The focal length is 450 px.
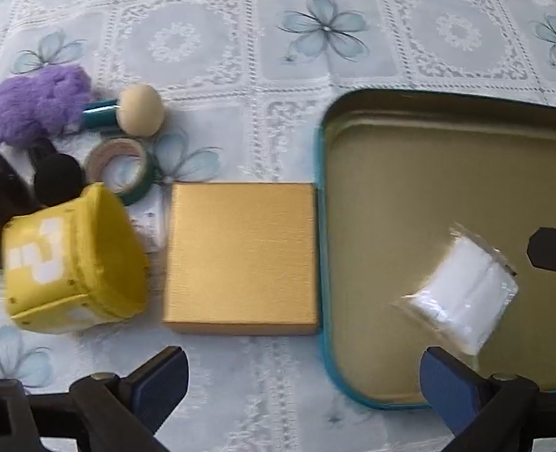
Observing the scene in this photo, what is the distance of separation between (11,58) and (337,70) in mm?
305

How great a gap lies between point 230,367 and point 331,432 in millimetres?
73

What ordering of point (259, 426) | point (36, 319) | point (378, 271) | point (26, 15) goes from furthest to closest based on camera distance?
point (26, 15) → point (378, 271) → point (259, 426) → point (36, 319)

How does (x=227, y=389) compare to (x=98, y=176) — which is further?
(x=98, y=176)

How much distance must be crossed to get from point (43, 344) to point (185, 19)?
11.24 inches

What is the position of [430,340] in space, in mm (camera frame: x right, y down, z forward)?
(95, 71, 265)

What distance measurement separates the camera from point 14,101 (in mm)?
291

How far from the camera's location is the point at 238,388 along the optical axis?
10.19 inches

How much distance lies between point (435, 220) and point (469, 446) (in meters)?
0.242

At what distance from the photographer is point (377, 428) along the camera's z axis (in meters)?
0.248

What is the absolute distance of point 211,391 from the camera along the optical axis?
259mm

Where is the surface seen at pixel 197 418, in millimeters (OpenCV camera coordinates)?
(-50, 116, 254)

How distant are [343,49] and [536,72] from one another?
181 millimetres

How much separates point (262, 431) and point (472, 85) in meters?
0.306

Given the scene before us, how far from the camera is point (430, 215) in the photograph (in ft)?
0.964

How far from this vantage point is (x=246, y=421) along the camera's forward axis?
25.2 centimetres

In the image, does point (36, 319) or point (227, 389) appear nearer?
point (36, 319)

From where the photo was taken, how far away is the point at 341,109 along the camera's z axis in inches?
12.00

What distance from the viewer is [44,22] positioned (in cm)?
37.1

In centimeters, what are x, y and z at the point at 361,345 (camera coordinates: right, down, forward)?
(5.0, 7.3, 26.5)

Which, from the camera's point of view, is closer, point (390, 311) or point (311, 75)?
point (390, 311)

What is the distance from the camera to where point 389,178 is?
303 millimetres

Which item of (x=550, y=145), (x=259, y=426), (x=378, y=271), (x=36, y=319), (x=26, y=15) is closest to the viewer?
(x=36, y=319)
